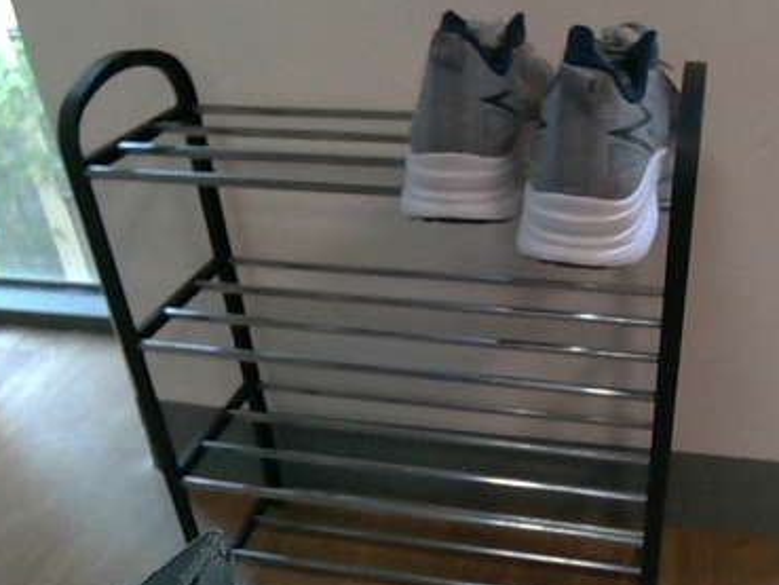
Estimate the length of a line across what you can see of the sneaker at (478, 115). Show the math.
Real size ≈ 13.7 cm
Edges: (454, 220), (499, 26)
Size in pixels = √((499 − 454)² + (220 − 26)²) = 199 px
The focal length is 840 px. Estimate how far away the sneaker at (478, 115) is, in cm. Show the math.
Depth = focal length × real size ÷ size in pixels = 840 × 13.7 ÷ 199 = 57.8 cm
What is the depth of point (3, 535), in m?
1.04
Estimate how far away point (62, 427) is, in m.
1.23
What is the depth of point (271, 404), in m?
0.98
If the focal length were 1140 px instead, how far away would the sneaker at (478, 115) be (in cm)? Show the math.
Depth = focal length × real size ÷ size in pixels = 1140 × 13.7 ÷ 199 = 78.5 cm
